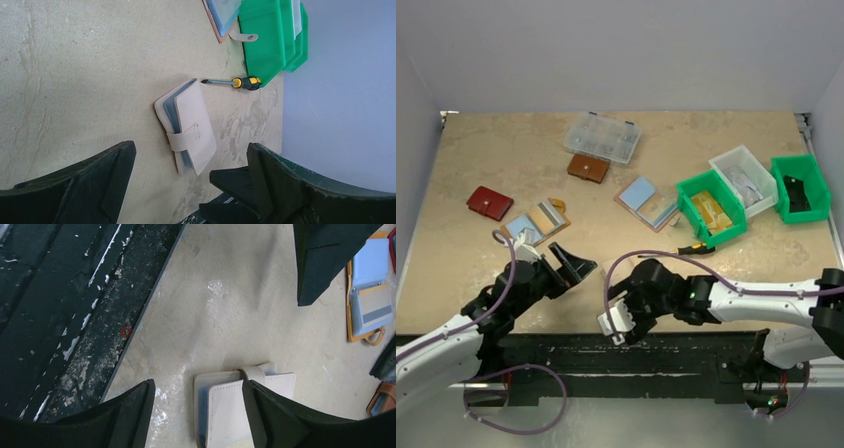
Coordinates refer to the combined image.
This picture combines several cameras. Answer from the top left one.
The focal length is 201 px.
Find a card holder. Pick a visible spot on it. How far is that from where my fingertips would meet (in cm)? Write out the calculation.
Where the fingertips would meet: pixel (190, 146), depth: about 14.8 cm
Card holder: pixel (191, 125), depth: about 23.4 cm
Forward = object depth - fingertip depth = 23.4 - 14.8 = 8.6 cm
Right of the fingertips: about -0.3 cm
Down from the fingertips: about -1.1 cm
Total distance = sqrt(forward^2 + right^2 + down^2) = sqrt(8.6^2 + (-0.3)^2 + (-1.1)^2) = 8.7 cm
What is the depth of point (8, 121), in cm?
12.5
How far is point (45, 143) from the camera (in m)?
0.141
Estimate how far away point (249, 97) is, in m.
0.455
